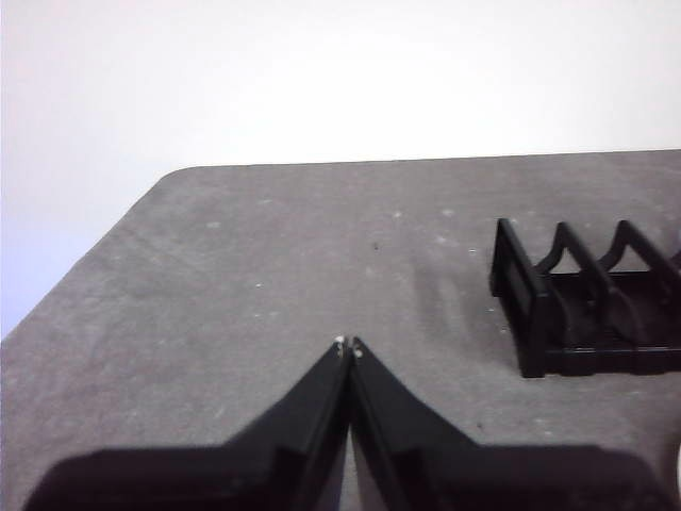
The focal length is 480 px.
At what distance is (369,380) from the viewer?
103mm

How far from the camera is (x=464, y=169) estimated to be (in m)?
0.731

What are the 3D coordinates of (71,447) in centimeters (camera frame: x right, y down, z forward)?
(-19.1, 13.2, 33.5)

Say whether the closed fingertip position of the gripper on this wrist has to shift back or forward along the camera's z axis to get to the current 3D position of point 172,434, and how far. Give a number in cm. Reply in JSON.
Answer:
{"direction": "forward", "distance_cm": 20.8}

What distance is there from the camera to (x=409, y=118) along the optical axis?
748 mm

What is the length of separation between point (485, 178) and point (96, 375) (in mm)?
547

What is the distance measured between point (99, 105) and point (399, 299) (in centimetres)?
58.7

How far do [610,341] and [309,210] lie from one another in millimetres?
390

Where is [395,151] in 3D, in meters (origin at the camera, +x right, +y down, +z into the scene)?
(0.075, -0.168, 0.777)

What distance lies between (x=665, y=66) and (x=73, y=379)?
0.819 metres

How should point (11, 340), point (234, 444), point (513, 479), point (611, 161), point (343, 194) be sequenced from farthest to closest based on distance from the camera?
point (611, 161)
point (343, 194)
point (11, 340)
point (234, 444)
point (513, 479)

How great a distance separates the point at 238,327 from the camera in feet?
1.437

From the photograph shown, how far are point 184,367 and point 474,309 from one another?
258mm

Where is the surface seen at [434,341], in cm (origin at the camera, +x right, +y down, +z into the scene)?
(7.3, 7.2, 41.0)

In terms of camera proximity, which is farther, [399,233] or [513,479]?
[399,233]

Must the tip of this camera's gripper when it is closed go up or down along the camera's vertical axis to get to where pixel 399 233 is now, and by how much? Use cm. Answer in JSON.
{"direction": "up", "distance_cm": 5.4}

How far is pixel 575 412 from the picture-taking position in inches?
13.40

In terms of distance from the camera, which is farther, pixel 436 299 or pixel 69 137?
pixel 69 137

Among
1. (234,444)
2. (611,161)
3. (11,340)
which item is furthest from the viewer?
(611,161)

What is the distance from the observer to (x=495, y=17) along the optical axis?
0.666 m

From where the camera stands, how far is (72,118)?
2.486 ft

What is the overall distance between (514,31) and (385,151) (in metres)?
0.246

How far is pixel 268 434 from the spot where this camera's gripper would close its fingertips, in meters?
0.053

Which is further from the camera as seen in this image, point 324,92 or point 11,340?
point 324,92

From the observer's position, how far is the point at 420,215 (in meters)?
0.609

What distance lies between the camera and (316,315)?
0.446m

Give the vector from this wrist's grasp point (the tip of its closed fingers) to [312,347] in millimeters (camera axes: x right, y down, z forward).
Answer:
(-31, 51, 278)
